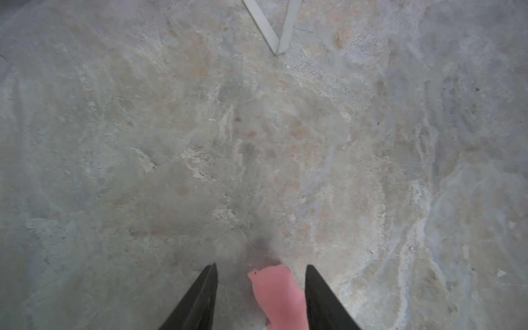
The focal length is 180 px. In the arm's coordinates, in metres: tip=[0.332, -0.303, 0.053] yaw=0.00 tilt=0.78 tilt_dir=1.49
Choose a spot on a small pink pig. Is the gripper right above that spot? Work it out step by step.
Small pink pig: pixel (279, 294)
Going straight down, the gripper lands at: (256, 260)
Offset right in the image ≈ 0.015 m
Offset up in the image ≈ -0.018 m
Image right, in the arm's axes = (cos(yaw), sin(yaw)) = (cos(0.00), sin(0.00)) = (1.000, 0.000)
Image up, in the arm's axes = (-sin(yaw), cos(yaw)) = (0.000, 1.000)
Move = offset right · image right + offset up · image up = 0.015 · (1.000, 0.000) + (-0.018) · (0.000, 1.000) = (0.015, -0.018) m
Target = tip + move = (0.332, -0.303) + (0.015, -0.018) = (0.347, -0.321) m
Length of the move = √(0.015² + (-0.018)²) = 0.023 m
Lined up (within 0.02 m)? 0.023 ≥ 0.02, so no
